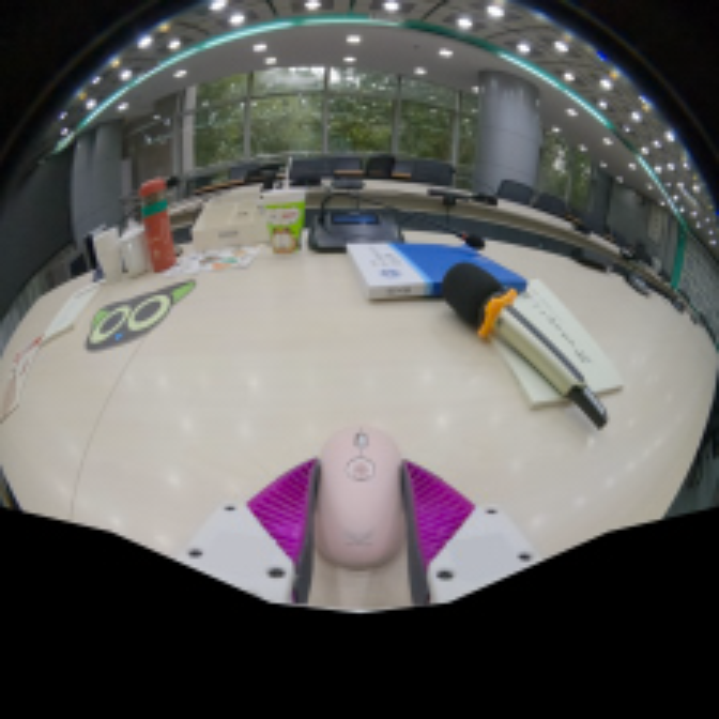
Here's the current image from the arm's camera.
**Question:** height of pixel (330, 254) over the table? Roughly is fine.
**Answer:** It's 0cm up.

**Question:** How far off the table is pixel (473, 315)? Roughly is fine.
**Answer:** Its height is 3cm.

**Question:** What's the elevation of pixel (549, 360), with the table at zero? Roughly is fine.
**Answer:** It's 4cm up.

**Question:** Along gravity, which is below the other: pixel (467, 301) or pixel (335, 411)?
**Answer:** It's pixel (335, 411).

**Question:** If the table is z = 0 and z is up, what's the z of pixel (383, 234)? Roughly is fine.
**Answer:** It's 3cm up.

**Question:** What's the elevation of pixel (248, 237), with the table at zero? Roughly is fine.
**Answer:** It's 2cm up.

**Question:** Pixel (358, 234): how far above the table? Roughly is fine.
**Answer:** Its height is 3cm.

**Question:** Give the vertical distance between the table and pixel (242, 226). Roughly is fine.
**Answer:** Its height is 5cm.

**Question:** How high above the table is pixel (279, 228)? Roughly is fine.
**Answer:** It's 6cm up.

